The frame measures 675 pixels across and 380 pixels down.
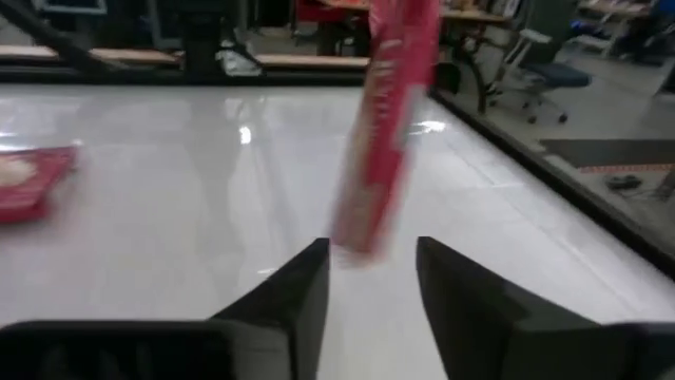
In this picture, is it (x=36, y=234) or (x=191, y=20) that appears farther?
(x=191, y=20)

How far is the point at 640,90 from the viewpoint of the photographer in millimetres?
4036

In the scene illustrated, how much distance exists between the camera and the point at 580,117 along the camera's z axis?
3.108m

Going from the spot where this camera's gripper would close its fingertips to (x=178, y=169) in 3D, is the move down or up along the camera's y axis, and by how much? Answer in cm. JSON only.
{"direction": "up", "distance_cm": 4.0}

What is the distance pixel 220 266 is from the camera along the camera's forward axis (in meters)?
0.241

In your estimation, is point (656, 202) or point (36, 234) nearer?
point (36, 234)

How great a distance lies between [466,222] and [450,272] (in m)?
0.254

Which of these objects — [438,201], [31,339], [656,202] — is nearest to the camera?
[31,339]

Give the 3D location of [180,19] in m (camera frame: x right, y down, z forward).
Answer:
(-0.214, -0.233, 0.456)

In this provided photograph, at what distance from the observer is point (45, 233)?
0.242m

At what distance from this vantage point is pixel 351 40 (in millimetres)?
2677

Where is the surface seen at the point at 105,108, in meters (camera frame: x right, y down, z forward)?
(-0.281, -0.101, 0.407)

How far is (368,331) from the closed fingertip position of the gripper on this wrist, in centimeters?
12.5

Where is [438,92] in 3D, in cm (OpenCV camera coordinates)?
(16.5, -16.5, 56.4)

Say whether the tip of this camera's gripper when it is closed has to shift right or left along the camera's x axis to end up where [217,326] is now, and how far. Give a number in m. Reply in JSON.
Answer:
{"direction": "left", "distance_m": 0.023}

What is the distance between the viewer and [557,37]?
2.841 m

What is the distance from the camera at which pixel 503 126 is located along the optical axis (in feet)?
9.057

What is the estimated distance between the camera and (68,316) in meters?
0.197

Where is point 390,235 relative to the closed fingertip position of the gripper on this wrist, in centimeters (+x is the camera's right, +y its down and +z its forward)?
(3.3, 1.9, 17.9)

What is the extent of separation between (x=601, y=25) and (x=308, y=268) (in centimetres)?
634.4

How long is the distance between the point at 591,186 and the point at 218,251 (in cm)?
246.7

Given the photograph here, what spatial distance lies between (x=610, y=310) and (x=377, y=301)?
175mm

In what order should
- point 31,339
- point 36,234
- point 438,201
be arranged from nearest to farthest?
point 31,339
point 36,234
point 438,201

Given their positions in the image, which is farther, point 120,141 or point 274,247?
point 120,141

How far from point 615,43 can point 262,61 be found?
608.2 cm

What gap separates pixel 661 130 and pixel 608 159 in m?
1.209

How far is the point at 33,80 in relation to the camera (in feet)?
1.417
